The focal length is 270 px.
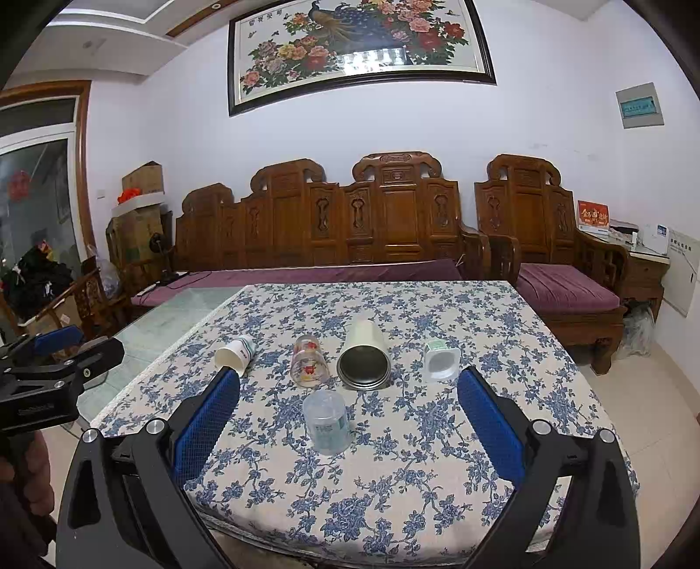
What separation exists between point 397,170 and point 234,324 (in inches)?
49.09

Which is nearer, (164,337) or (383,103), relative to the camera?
(164,337)

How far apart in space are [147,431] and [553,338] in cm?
70.0

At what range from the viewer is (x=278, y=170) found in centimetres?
158.7

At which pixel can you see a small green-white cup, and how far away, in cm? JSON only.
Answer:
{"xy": [439, 360], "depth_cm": 43.8}

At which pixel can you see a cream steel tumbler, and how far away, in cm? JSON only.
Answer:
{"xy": [364, 353], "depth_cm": 47.5}

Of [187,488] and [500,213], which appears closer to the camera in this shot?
[187,488]

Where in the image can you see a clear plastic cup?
(327,421)

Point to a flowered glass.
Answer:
(309,360)

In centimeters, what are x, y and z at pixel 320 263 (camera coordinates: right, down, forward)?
(-16.8, -19.1, 163.9)

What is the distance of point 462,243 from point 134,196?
2.344m

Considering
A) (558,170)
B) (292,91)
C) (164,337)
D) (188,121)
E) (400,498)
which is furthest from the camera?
(188,121)

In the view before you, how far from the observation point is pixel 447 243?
1442mm

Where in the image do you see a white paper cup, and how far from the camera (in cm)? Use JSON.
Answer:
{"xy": [235, 353], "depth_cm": 48.3}

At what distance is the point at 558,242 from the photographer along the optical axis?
4.098 ft

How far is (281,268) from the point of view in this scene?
168.7 cm

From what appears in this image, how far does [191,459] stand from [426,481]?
1.018ft

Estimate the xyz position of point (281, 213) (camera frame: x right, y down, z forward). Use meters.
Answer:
(-0.434, -0.527, 1.651)

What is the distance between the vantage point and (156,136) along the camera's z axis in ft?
5.496

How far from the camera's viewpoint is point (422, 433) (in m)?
0.345

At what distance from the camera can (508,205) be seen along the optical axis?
132.1cm

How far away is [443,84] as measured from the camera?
3.894ft
